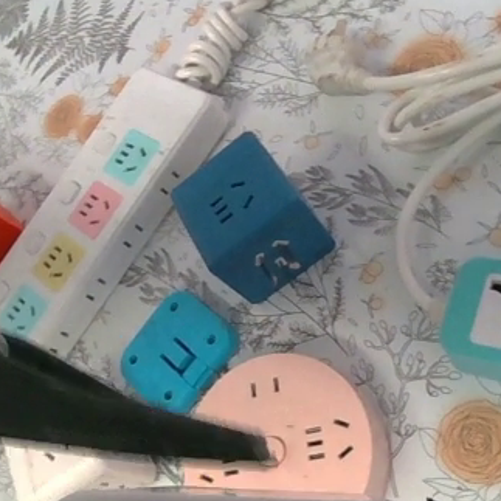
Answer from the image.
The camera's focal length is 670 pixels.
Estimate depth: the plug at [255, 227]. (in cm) Roughly 33.6 cm
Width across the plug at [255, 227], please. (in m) Roughly 0.058 m
